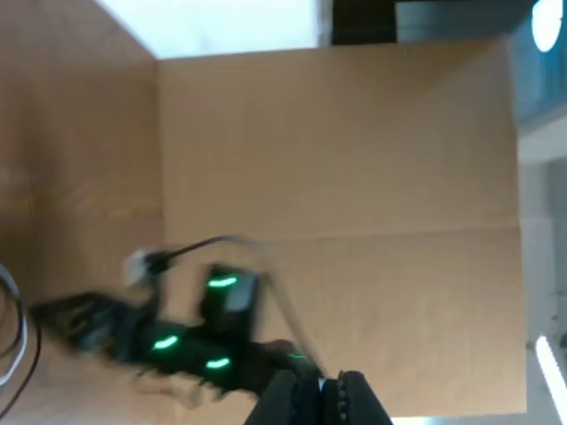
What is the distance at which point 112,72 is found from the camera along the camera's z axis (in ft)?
2.877

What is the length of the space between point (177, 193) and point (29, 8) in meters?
0.525

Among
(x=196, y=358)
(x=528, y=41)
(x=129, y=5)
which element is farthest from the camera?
(x=528, y=41)

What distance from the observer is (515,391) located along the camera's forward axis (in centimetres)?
103.1

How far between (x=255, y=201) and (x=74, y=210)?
43.8cm

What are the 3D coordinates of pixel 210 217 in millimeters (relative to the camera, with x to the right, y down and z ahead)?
(-161, 12, 1100)

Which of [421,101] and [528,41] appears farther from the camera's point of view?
[528,41]

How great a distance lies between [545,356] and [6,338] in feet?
11.334

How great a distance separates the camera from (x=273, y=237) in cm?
108.6

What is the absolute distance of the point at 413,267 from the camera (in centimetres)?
105.2

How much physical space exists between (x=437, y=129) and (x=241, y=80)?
1.457 feet

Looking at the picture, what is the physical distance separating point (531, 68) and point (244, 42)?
2.703 m

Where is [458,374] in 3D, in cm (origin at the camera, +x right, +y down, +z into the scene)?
(38.9, 36.1, 104.2)

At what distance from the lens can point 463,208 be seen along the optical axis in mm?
1040

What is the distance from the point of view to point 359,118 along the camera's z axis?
1063 mm

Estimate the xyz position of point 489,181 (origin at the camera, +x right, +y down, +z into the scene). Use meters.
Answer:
(0.452, -0.067, 1.033)

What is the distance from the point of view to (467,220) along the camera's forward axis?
103.9cm

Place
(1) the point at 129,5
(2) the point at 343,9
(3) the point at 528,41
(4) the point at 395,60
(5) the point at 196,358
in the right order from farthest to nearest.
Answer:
(3) the point at 528,41, (4) the point at 395,60, (2) the point at 343,9, (1) the point at 129,5, (5) the point at 196,358

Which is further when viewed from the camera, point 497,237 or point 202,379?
point 497,237

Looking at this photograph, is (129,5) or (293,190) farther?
(293,190)

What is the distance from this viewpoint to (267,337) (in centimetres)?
108.4

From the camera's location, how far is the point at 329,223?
3.516ft

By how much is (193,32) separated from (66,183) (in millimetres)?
454
